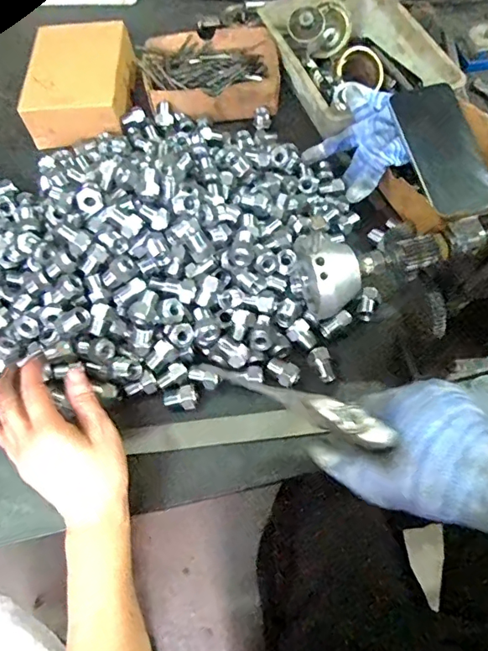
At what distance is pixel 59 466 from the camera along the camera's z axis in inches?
14.14

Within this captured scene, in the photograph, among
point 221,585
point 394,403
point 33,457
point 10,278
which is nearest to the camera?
point 394,403

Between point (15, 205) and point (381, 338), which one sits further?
point (15, 205)

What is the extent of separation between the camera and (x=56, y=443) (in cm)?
35.6

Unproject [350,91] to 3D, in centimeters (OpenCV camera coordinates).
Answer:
(11.4, -25.2, 52.6)

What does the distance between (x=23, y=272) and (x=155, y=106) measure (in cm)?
26.6

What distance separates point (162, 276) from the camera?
46.5cm

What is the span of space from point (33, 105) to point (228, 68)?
257 millimetres

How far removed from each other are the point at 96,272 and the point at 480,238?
319 millimetres

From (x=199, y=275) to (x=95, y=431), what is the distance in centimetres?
17.1

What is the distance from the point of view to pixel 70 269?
446mm

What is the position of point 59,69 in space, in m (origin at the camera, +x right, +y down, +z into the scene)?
(-0.232, -0.323, 0.617)

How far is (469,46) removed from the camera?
67.1 centimetres

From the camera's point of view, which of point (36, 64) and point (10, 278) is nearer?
point (10, 278)

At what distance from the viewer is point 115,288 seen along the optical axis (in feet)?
1.487

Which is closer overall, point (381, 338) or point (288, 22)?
point (381, 338)

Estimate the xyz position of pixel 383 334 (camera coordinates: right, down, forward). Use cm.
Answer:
(13.3, 0.8, 46.7)

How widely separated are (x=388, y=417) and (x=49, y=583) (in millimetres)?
309

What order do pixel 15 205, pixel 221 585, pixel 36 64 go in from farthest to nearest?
pixel 221 585 > pixel 36 64 > pixel 15 205

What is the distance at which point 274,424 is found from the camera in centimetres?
43.5

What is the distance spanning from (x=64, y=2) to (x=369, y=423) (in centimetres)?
85.7

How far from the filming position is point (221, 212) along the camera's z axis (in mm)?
474

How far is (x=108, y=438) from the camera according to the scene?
14.70 inches
